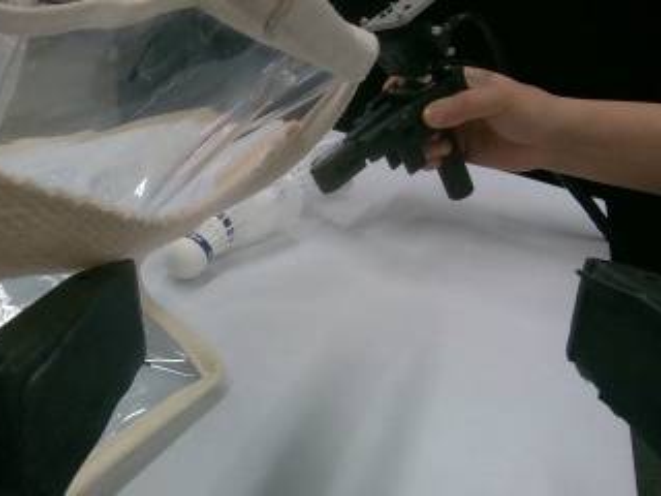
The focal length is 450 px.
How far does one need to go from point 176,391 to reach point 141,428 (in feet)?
0.093

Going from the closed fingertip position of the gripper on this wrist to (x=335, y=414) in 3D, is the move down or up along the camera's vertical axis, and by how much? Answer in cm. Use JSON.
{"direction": "down", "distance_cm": 6.5}

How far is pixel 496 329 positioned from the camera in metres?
0.277

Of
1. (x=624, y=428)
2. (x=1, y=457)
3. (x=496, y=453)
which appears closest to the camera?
(x=1, y=457)

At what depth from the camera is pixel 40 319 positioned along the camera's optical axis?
0.208 ft

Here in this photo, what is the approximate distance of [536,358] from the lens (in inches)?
10.12

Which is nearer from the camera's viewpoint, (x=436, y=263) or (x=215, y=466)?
(x=215, y=466)

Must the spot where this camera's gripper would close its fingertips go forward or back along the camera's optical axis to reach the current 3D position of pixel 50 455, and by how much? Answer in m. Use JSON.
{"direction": "back", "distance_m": 0.055}

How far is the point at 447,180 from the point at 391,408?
0.785 ft

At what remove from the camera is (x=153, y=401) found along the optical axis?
180 millimetres

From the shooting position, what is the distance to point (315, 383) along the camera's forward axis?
210mm

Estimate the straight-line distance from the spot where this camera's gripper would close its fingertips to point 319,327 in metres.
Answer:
0.138

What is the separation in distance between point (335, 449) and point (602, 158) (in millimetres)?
323

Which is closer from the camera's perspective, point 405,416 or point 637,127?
point 405,416

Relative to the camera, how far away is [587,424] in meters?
0.217

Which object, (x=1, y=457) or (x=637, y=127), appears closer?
(x=1, y=457)

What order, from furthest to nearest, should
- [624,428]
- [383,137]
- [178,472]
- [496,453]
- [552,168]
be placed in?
[552,168], [383,137], [624,428], [496,453], [178,472]

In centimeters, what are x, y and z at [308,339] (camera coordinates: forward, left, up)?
(23.6, 1.2, -4.8)

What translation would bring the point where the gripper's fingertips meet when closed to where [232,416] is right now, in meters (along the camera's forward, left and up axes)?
(0.070, 0.045, -0.062)

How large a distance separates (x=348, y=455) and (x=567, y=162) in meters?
0.311

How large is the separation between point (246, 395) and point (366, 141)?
8.32 inches

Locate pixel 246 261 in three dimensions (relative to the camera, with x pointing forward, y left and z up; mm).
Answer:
(292, 55, -9)

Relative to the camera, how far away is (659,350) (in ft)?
0.231

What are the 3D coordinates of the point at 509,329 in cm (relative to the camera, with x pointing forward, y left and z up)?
(27.9, -10.9, -5.0)

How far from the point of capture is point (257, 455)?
169 mm

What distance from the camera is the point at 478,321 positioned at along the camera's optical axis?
0.281 metres

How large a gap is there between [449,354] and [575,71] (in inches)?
19.58
